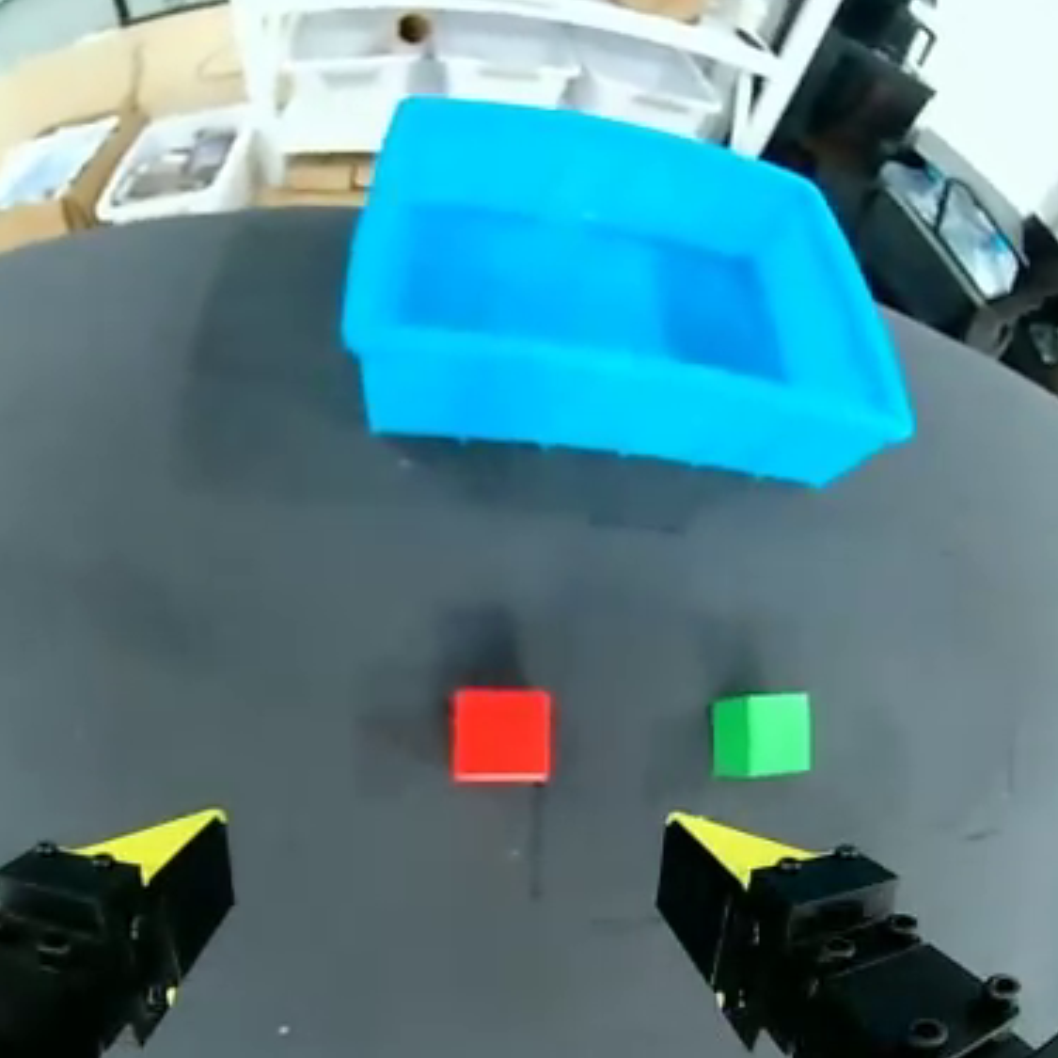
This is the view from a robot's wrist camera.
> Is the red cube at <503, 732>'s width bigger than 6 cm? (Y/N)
N
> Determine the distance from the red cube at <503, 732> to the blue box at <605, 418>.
roughly 12.3 cm
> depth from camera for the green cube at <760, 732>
roughly 19.4 cm
